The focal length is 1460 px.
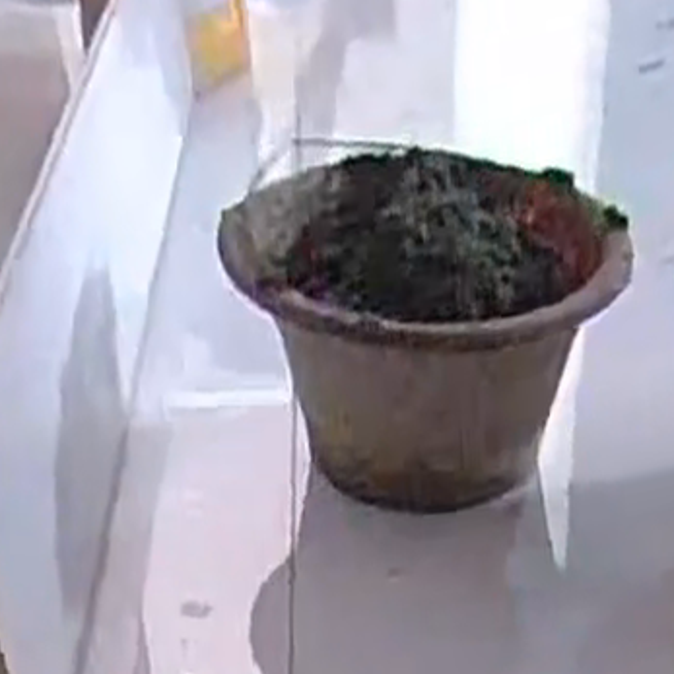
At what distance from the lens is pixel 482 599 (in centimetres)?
102.4

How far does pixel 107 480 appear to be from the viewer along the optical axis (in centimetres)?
108.7

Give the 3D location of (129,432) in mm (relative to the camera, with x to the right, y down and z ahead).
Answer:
(-150, 69, 1068)

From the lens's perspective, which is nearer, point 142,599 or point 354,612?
point 354,612

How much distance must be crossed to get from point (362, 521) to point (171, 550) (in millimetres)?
238

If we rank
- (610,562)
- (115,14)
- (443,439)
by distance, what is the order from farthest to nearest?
1. (115,14)
2. (610,562)
3. (443,439)

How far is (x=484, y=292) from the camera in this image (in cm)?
101.3

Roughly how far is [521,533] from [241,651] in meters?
0.337

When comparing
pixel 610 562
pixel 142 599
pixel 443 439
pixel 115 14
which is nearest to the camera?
pixel 443 439

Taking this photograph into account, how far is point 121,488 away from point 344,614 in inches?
8.21

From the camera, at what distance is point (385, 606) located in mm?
1005

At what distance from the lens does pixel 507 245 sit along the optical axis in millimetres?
1016

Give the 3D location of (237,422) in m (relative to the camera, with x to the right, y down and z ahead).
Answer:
(-0.073, 0.063, 1.081)

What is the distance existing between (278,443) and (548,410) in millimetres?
243

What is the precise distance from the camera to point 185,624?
1191 millimetres

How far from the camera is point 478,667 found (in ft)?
3.400

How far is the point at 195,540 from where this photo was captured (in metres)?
1.151

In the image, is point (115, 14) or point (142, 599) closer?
point (142, 599)

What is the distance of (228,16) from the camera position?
2070mm

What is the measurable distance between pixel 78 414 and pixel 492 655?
0.341 m

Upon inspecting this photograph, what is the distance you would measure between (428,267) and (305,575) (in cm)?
22.4

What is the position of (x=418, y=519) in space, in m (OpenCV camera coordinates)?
(0.055, 0.123, 0.982)

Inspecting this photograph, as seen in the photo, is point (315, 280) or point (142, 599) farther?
point (142, 599)
